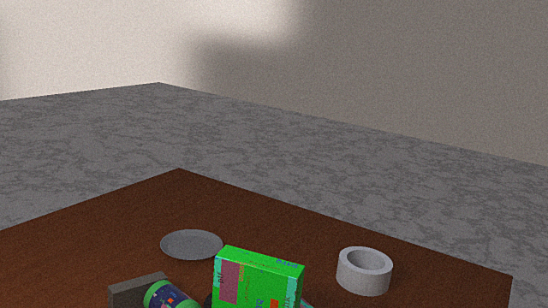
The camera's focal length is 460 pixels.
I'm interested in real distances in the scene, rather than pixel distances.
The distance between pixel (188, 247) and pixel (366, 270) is 37 cm.
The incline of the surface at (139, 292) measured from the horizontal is 90°.
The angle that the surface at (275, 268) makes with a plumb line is 88°.
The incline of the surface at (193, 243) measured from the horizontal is 0°.
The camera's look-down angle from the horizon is 18°.
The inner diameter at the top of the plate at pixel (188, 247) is 13 cm.
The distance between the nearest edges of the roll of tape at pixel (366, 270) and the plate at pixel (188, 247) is 24 cm.
